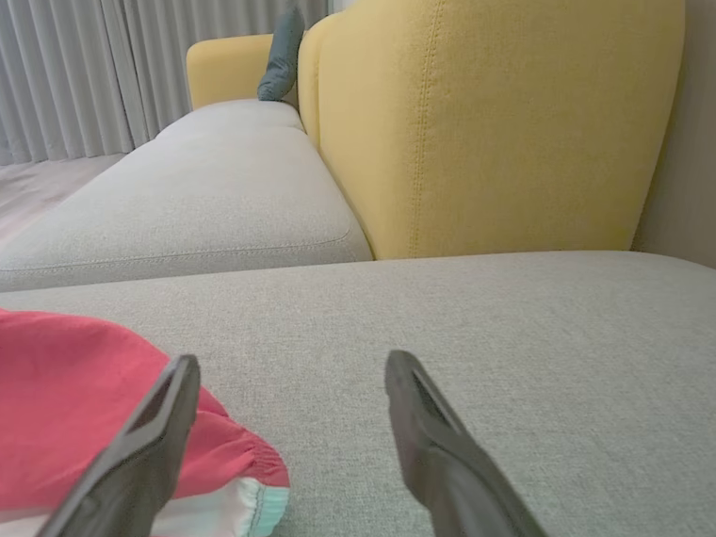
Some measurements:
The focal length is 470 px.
depth of the surface at (444, 352): 30 cm.
Euclidean the surface at (366, 406)–the surface at (341, 35): 99 cm.
viewer distance to the surface at (341, 35): 106 cm.
measured depth of the surface at (208, 11): 336 cm.
nearer item, the surface at (366, 406) vs the surface at (312, 0): The surface at (366, 406).
camera-to-surface at (239, 414) distance: 24 cm.
